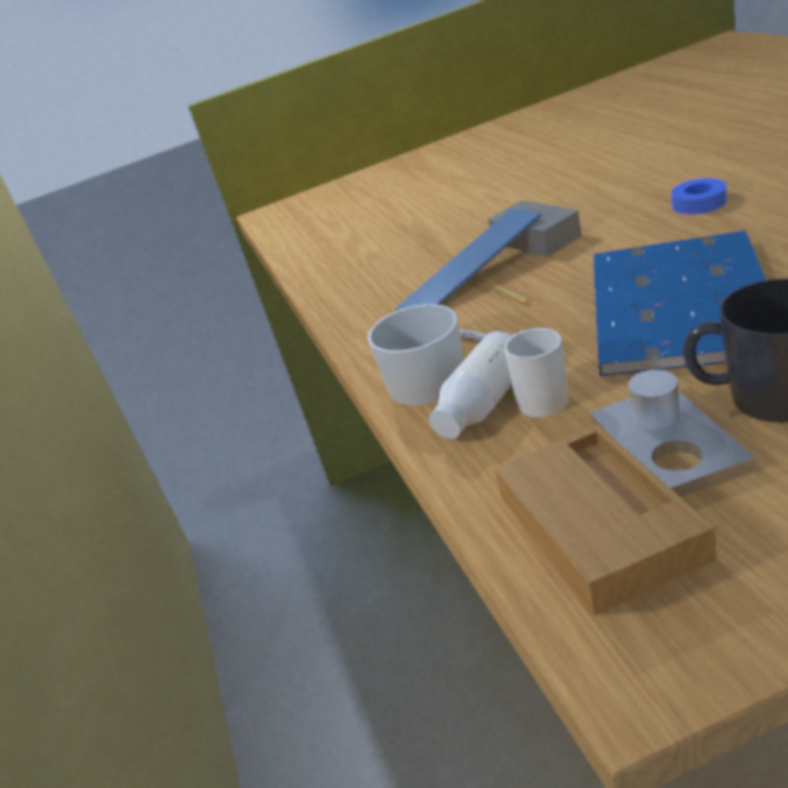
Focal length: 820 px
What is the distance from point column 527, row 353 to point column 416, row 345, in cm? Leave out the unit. 14
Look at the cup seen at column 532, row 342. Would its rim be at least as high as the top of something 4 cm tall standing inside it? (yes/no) Yes
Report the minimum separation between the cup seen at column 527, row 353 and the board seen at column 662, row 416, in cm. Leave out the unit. 3
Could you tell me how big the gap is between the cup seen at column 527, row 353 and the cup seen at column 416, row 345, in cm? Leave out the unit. 6
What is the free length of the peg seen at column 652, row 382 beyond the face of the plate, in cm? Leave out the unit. 3
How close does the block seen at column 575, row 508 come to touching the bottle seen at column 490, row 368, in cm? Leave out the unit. 7
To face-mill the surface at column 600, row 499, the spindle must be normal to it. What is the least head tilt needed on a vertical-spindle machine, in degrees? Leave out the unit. 0
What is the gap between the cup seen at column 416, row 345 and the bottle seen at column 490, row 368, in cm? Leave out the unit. 1
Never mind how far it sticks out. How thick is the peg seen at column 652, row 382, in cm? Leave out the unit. 4
